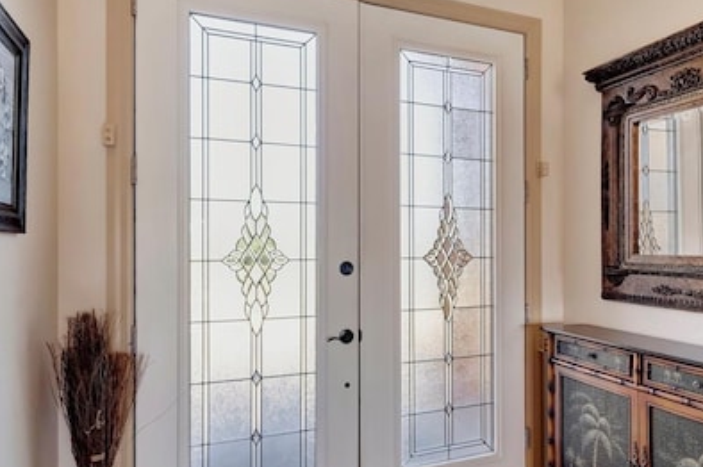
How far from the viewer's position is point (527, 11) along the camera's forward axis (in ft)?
9.09

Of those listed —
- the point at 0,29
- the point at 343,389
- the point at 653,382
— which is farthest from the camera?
the point at 343,389

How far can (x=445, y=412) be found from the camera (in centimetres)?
256

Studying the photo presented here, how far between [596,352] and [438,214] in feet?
3.13

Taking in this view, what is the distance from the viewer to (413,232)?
2503mm

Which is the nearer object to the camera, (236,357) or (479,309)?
(236,357)

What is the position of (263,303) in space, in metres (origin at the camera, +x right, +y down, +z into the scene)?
(-0.38, 0.31, 2.23)

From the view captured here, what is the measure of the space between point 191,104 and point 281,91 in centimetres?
38

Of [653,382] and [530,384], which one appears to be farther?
[530,384]

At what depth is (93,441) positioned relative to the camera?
5.88 ft

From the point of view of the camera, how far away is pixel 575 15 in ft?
9.09

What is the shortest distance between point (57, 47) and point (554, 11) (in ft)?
7.96

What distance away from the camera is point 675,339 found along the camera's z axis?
7.14ft

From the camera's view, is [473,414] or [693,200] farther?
[473,414]

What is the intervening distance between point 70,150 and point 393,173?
1.35 m

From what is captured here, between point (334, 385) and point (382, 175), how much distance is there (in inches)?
39.1

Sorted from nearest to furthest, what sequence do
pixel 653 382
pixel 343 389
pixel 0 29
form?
pixel 0 29 < pixel 653 382 < pixel 343 389

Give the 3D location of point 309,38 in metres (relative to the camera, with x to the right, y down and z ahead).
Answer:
(-0.18, -0.87, 2.33)

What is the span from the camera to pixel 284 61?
2.28 m

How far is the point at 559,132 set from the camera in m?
2.81

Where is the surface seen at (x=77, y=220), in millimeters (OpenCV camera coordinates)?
(-1053, -49, 2028)

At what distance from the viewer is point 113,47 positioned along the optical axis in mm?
2075

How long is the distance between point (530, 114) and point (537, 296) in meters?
0.98
